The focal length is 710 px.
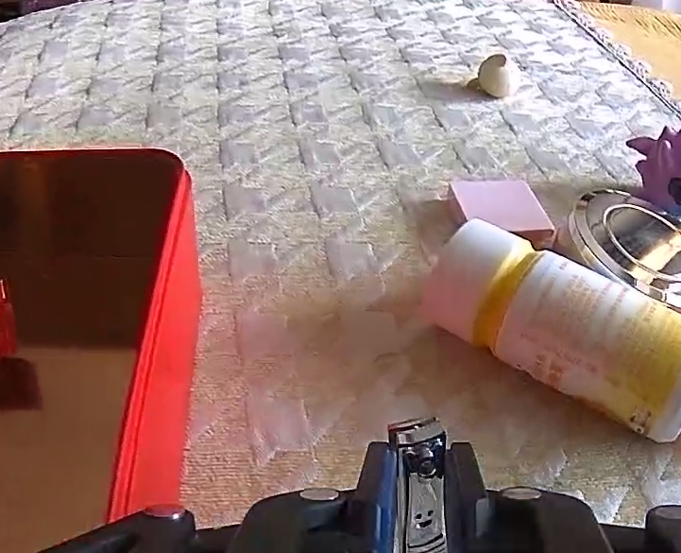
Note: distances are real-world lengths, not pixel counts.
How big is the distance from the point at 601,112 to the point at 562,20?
18.5 centimetres

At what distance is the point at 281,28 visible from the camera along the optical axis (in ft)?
1.724

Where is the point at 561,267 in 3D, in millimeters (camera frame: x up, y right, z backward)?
(3, 79, -247)

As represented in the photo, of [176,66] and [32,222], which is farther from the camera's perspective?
[176,66]

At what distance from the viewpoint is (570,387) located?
9.44 inches

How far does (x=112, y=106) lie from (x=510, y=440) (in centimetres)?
31.7

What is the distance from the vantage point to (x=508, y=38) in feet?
1.764

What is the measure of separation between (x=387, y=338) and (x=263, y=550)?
200 millimetres

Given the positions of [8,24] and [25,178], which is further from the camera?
[8,24]

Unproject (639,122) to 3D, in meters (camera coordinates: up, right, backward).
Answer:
(0.107, 0.202, -0.445)

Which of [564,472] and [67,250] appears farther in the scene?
[67,250]

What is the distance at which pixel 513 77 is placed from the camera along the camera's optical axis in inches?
17.51

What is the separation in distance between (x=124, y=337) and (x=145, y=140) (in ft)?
0.533

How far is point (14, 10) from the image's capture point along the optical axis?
1799 mm

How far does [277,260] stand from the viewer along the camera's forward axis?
1.036 ft

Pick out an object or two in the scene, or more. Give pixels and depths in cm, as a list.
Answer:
- cloth [284, 114]: 42.0 cm

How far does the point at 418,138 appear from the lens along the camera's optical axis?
1.329ft

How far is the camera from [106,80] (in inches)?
17.69
